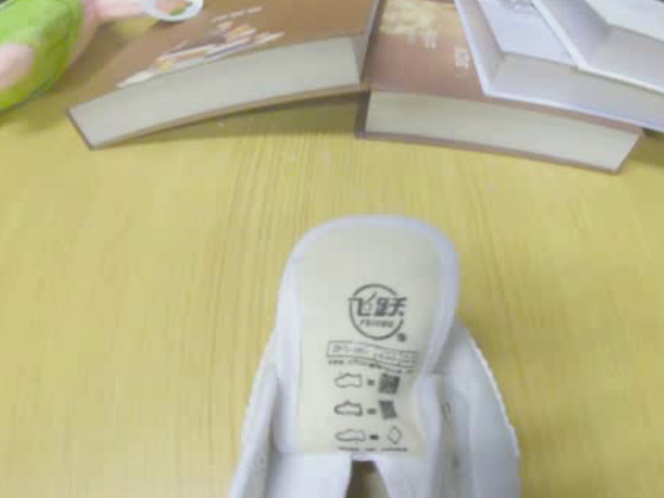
How far apart are pixel <486, 218> and pixel <90, 396> in real space, point to point? Roughly is fine. Don't use digits. Answer: Twenty centimetres.
Assess if pixel <517, 127> is at a larger distance from the camera than pixel <90, 396>. Answer: Yes.
Is pixel <149, 437> in front of pixel <80, 315>, as seen from the camera? Answer: Yes.
How far away does pixel <486, 218> sit from the point where this was shot? Roughly is fine. Don't use digits. Answer: Twenty-five centimetres.
What's the camera depth reading for pixel <251, 313>? Roughly is fine. Don't use digits. Answer: Twenty-one centimetres.
How far away does pixel <653, 309> sit from the point where this was shot? Roughly is fine. Don't use digits. Answer: Twenty-one centimetres.
If you measured straight from pixel <149, 437> to pixel <653, 309> with a ruler, what would you get? Roughly is fine. Don't use digits. Answer: Twenty-four centimetres.
Please estimate how far pixel <517, 127> lies from pixel <80, 315>. Roughly is fine. Don't use digits. Answer: Twenty-four centimetres.
